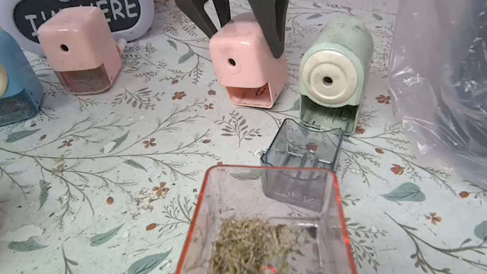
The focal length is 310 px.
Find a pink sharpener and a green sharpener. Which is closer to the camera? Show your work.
Pink sharpener: pixel (251, 74), depth ≈ 30.7 cm
Green sharpener: pixel (335, 63), depth ≈ 25.4 cm
Depths: 25.4 < 30.7
Answer: green sharpener
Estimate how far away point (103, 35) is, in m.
0.37
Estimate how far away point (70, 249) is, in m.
0.24
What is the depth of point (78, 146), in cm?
31.9
